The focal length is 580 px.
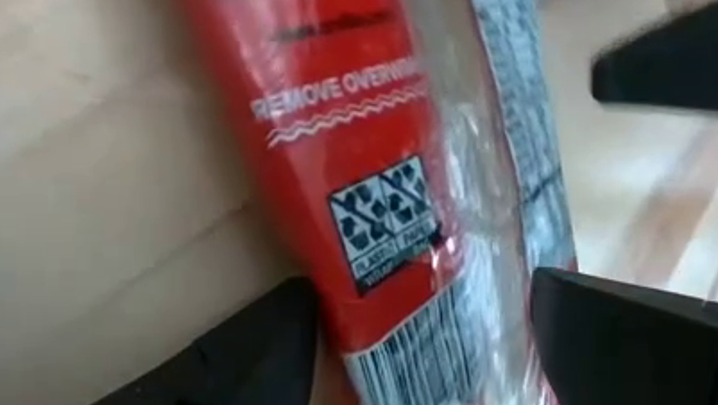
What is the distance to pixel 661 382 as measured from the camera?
0.204 ft

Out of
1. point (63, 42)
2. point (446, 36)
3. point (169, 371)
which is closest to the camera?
point (169, 371)

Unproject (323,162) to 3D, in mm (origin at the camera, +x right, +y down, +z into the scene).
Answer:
(-6, -7, 104)

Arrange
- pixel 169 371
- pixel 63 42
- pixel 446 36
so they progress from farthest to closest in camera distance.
pixel 446 36 > pixel 63 42 > pixel 169 371

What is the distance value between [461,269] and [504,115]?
0.039 m

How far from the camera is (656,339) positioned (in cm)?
7.1

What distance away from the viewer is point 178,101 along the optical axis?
105 mm

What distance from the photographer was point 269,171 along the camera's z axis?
102 millimetres

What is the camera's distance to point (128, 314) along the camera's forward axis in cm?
10.1

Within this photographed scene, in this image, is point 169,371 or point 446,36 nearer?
point 169,371

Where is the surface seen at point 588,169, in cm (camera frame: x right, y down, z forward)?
(8.2, -1.2, 20.4)

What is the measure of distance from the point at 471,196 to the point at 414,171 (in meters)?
0.018

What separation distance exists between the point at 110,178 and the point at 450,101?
68 mm

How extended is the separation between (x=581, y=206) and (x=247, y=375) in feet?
0.532

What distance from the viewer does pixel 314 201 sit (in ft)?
0.335

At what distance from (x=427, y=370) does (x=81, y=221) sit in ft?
0.222

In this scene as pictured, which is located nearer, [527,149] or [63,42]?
[63,42]

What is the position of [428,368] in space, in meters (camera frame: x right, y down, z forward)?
(0.014, 0.032, 0.112)

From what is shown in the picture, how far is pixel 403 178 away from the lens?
4.44 inches

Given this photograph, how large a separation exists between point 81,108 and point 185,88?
1.8 cm

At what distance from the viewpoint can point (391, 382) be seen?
0.348 ft

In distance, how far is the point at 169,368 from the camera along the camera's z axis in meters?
0.071
